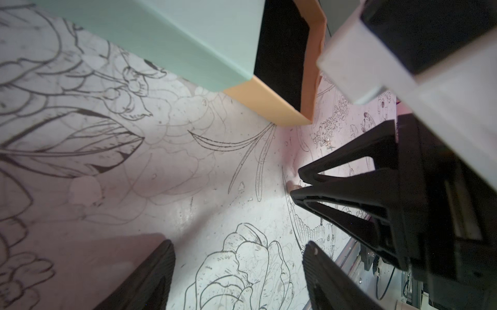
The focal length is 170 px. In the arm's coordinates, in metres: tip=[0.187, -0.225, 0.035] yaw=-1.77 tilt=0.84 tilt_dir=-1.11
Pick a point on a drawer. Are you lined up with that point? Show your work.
Drawer: pixel (269, 107)
Spot straight below the gripper: (211, 232)
Error right in the picture ≈ 0.033 m
Error up in the picture ≈ 0.080 m
Picture right, in the arm's axes = (cos(yaw), sin(yaw)) = (cos(-1.77), sin(-1.77)) = (-0.198, -0.980)
Picture up, in the arm's axes = (-sin(yaw), cos(yaw)) = (0.980, -0.198)
Move = error right × picture right + error up × picture up = 0.033 × (-0.198, -0.980) + 0.080 × (0.980, -0.198) = (0.072, -0.048) m
New position = tip + move = (0.187, -0.225) + (0.072, -0.048) = (0.259, -0.273) m
Distance to move = √(0.072² + (-0.048)²) = 0.087 m
Lined up (within 0.02 m)? 0.087 ≥ 0.02, so no
